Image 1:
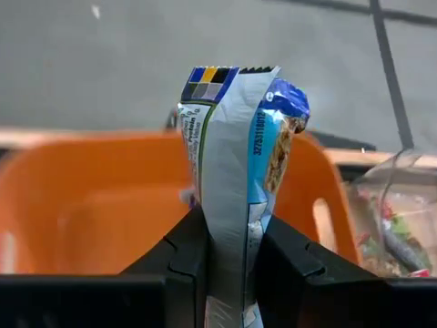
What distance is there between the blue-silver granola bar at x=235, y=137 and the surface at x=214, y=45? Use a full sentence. The 3D distance between the blue-silver granola bar at x=235, y=137 and the surface at x=214, y=45 comes to 1.42 m.
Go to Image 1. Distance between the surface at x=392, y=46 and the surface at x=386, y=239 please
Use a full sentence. A string stretched from the surface at x=392, y=46 to the surface at x=386, y=239 would measure 1.60 m.
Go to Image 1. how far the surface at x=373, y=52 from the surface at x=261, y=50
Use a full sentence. The direct distance between the surface at x=373, y=52 and the surface at x=261, y=50 works out to 0.62 m.
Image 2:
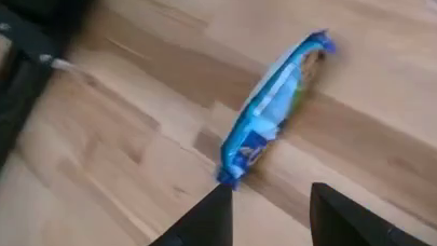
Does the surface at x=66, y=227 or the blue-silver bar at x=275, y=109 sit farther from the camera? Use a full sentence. Of the pair the surface at x=66, y=227 and the blue-silver bar at x=275, y=109, the one farther out is the surface at x=66, y=227.
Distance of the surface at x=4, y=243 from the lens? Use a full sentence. The surface at x=4, y=243 appears at a camera distance of 0.40 m.
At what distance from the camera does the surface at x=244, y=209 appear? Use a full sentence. The distance between the lens and the surface at x=244, y=209 is 0.27 m.
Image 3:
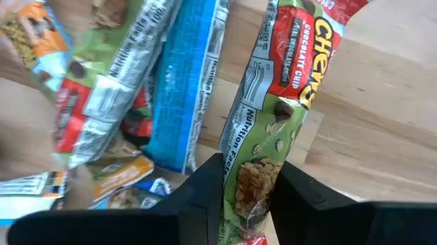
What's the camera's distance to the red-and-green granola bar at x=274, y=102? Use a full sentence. From where the picture was taken, the red-and-green granola bar at x=274, y=102 is about 0.08 m away.
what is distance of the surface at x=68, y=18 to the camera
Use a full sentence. By my estimate, the surface at x=68, y=18 is 0.14 m from the camera.
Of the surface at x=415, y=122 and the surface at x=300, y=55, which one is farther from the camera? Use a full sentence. From the camera's viewpoint, the farther of the surface at x=300, y=55 and the surface at x=415, y=122 is the surface at x=415, y=122.
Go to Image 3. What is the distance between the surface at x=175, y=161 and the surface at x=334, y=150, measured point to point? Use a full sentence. The actual distance between the surface at x=175, y=161 and the surface at x=334, y=150 is close to 0.10 m.
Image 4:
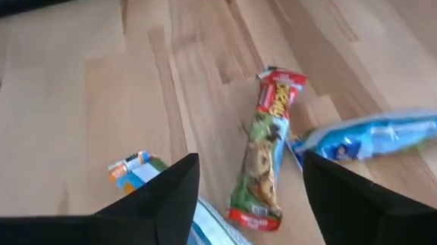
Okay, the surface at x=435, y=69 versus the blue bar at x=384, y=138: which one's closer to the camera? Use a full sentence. Comparing the surface at x=435, y=69 and the blue bar at x=384, y=138, the smaller distance from the camera belongs to the blue bar at x=384, y=138.
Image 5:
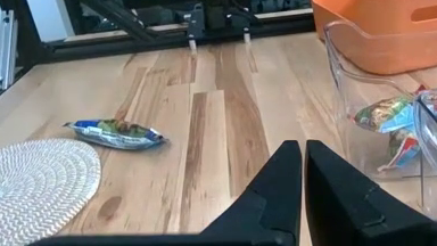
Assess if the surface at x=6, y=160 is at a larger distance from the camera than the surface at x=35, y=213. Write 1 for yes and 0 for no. 1
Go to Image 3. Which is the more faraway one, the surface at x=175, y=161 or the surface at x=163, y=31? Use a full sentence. Comparing the surface at x=175, y=161 with the surface at x=163, y=31, the object at greater depth is the surface at x=175, y=161.
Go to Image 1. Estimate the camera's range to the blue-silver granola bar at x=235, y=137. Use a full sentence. The blue-silver granola bar at x=235, y=137 lies at roughly 0.08 m from the camera.
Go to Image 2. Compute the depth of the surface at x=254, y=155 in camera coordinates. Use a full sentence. The range from the camera to the surface at x=254, y=155 is 0.26 m.
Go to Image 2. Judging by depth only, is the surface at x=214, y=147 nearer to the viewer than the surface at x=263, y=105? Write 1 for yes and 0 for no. 0
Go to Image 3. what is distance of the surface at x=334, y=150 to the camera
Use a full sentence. The image puts the surface at x=334, y=150 at a depth of 0.14 m.
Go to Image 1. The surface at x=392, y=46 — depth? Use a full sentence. From where the picture was taken, the surface at x=392, y=46 is about 1.60 m away.
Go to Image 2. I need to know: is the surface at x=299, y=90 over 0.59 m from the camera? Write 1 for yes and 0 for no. 0
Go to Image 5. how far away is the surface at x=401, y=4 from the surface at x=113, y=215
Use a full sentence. The surface at x=113, y=215 and the surface at x=401, y=4 are 0.41 m apart.
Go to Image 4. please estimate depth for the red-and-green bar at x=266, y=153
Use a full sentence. The red-and-green bar at x=266, y=153 has a depth from the camera of 0.18 m.
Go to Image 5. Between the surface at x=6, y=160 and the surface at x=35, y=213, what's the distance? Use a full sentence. Between the surface at x=6, y=160 and the surface at x=35, y=213, the distance is 0.12 m.
